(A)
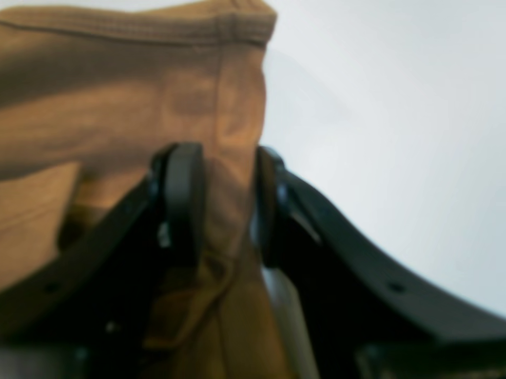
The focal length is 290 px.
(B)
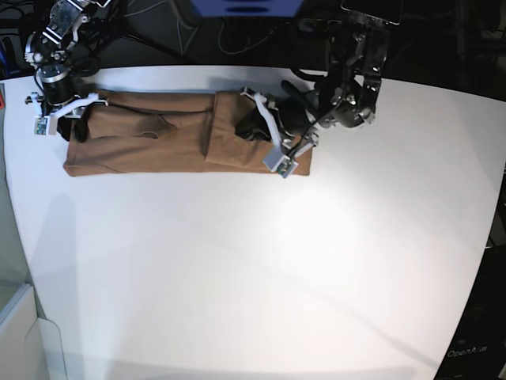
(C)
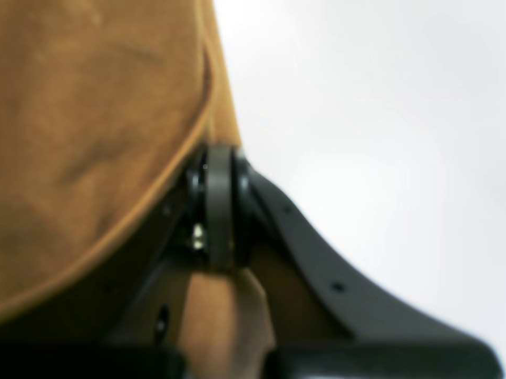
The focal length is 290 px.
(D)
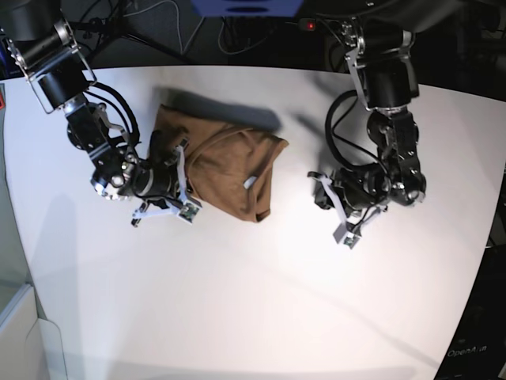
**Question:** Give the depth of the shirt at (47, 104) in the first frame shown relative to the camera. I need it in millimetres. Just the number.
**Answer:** 115

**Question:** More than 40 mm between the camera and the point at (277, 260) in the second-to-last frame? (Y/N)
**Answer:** Y

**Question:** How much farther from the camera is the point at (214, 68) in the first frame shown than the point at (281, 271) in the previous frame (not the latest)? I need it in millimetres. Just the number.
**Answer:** 48

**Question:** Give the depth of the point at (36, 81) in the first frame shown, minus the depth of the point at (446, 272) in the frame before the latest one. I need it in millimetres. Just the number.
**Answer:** -40

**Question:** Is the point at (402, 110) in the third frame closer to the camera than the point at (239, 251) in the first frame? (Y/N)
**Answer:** N

